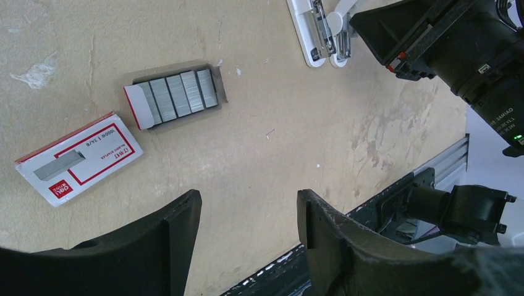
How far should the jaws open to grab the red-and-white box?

3.8 cm.

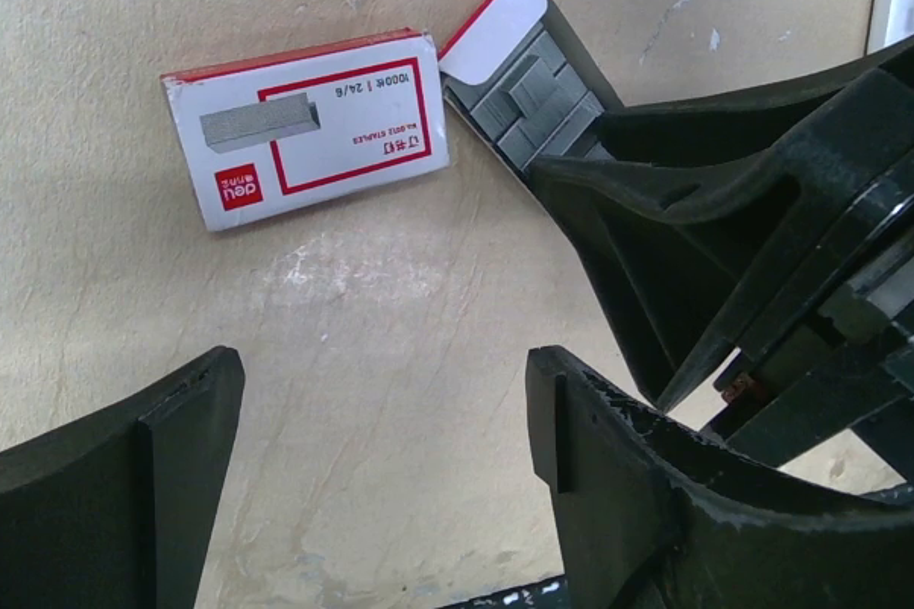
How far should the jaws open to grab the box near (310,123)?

3.7 cm.

